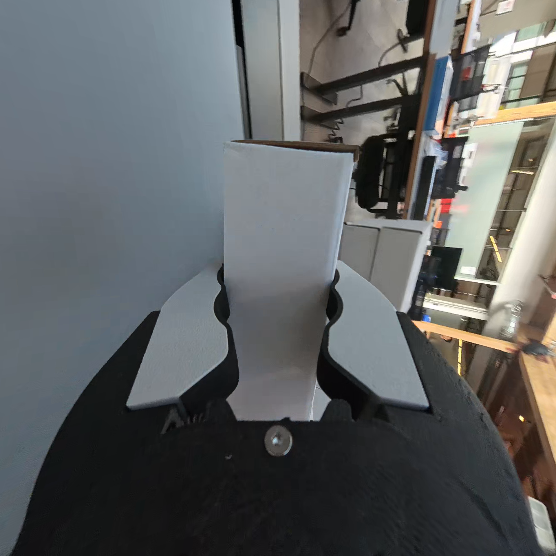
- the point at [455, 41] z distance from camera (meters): 3.2
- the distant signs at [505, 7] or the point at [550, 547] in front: point at [550, 547]
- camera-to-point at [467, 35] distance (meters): 2.6
